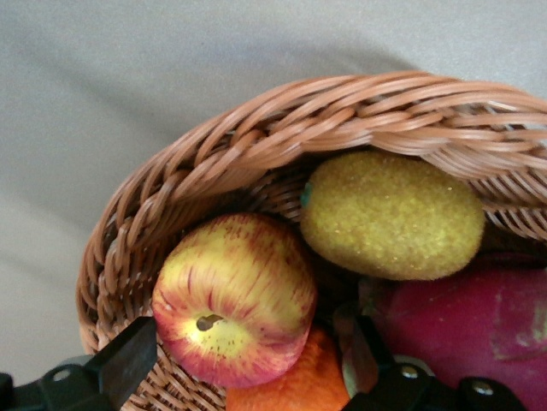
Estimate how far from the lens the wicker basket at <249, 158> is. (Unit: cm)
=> 10.2 centimeters
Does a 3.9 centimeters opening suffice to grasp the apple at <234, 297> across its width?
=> no
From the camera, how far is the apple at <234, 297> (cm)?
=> 11.8 centimeters
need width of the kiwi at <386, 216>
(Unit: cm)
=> 4.2 centimeters
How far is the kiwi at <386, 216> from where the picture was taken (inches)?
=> 4.1 inches
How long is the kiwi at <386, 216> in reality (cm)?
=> 6.4 centimeters
